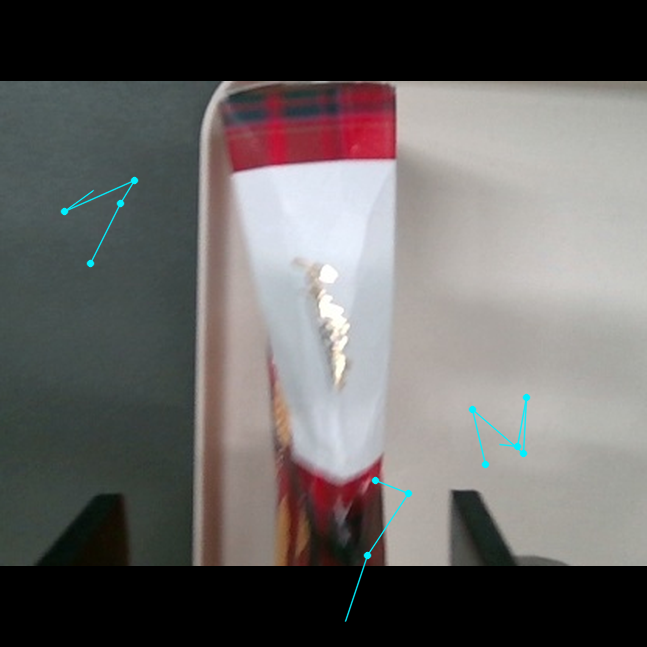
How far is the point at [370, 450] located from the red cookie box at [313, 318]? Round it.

3 cm.

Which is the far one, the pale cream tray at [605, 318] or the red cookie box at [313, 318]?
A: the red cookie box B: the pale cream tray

B: the pale cream tray

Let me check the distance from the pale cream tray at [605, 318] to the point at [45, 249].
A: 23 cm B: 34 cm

A: 23 cm

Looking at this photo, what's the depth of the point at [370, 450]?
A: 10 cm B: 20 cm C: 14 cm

C: 14 cm

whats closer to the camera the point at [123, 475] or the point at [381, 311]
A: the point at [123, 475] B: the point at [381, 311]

B: the point at [381, 311]

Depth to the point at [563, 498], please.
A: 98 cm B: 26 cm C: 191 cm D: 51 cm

B: 26 cm

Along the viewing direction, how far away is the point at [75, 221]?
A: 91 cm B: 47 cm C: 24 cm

C: 24 cm

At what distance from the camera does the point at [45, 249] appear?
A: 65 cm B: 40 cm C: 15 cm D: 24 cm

D: 24 cm

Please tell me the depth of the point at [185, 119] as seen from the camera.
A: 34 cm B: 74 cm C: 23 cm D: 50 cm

C: 23 cm

